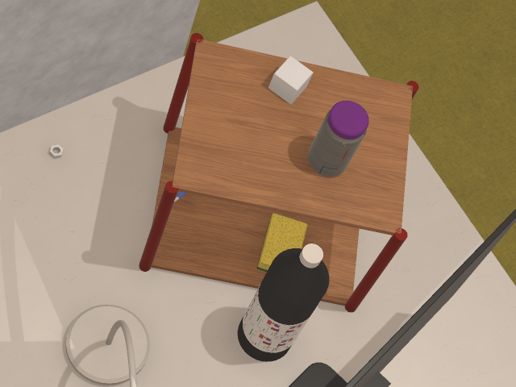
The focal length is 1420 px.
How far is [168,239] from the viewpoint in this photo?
2260mm

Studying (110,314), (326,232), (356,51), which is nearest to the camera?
(110,314)

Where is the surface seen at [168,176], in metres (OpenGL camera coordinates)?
(-0.145, 0.027, -2.310)

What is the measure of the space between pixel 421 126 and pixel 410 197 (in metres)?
0.900

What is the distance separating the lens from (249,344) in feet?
7.154

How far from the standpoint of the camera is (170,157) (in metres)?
2.327

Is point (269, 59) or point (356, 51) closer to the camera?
point (269, 59)

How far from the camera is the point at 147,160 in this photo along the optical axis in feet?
7.634

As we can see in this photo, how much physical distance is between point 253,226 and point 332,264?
141 millimetres

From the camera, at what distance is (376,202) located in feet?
6.756

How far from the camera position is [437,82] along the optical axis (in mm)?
3343

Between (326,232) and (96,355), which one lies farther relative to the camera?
(326,232)

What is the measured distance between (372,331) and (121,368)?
0.413 meters

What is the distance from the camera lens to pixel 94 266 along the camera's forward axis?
2.221 m

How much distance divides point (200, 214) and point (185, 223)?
3.2 cm

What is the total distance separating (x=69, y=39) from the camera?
2.815m

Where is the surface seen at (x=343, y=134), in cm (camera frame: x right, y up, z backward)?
(11.8, 8.1, -195.3)
